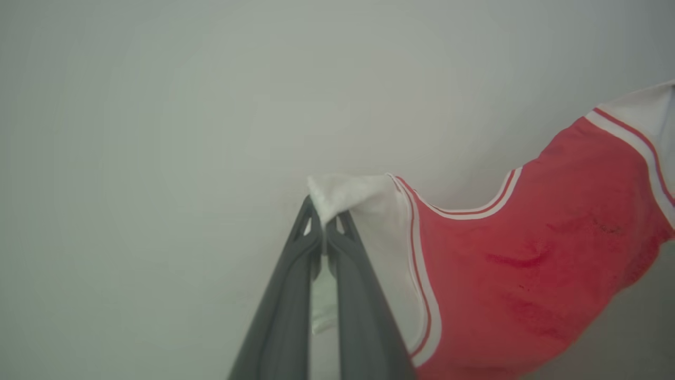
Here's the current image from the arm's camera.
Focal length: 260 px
Query: Tell me how far into the scene the spot at (x=169, y=26) sits, measured from the camera.
A) 0.551 metres
B) 0.261 metres
Result: B)
Query: What's the camera depth reading for the spot at (x=55, y=97)?
A) 0.028 metres
B) 0.117 metres
C) 0.241 metres
D) 0.057 metres
Result: C)
Query: What is the Euclidean distance between the spot at (x=55, y=97) and the spot at (x=169, y=26)?
A) 1.068 metres
B) 0.133 metres
C) 0.267 metres
D) 0.534 metres
Result: B)
Query: What is the distance between the spot at (x=181, y=53) and the spot at (x=98, y=102), measured point to point?
A) 0.099 metres
B) 0.023 metres
C) 0.047 metres
Result: A)
Query: Depth reading at the spot at (x=128, y=164)?
A) 0.102 metres
B) 0.287 metres
C) 0.144 metres
D) 0.204 metres
Result: B)
